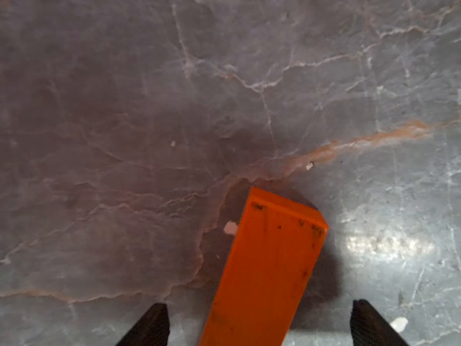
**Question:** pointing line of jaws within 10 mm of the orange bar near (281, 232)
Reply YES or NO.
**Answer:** NO.

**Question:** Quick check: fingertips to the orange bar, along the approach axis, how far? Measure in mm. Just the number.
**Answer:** 5

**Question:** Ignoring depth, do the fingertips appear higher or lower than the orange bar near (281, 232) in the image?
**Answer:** Lower.

